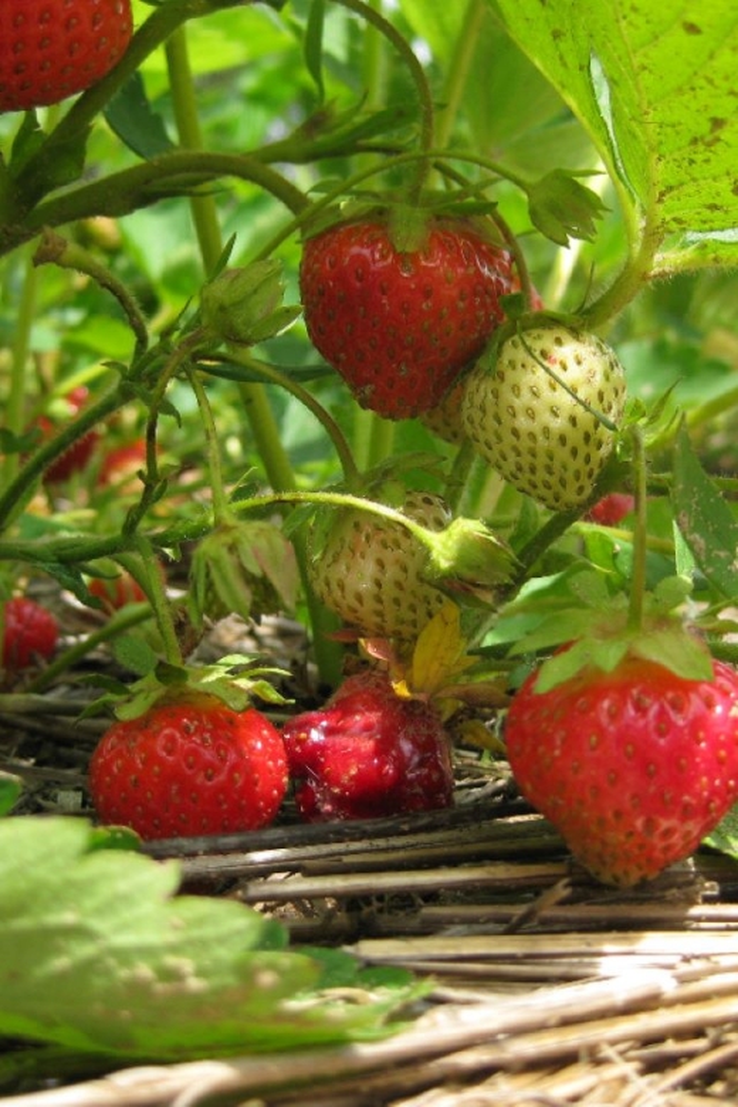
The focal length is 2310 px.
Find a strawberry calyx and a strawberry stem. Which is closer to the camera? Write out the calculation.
Strawberry calyx: at (608, 630), depth ≈ 30.2 cm
Strawberry stem: at (213, 253), depth ≈ 40.5 cm
Comparison: 30.2 < 40.5
Closer: strawberry calyx
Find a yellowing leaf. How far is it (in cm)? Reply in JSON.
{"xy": [439, 652], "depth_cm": 33.5}
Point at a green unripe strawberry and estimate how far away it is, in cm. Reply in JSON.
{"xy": [547, 412], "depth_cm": 32.4}
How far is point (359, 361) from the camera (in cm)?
34.1
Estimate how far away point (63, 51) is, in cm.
31.9
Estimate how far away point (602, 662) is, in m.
0.294
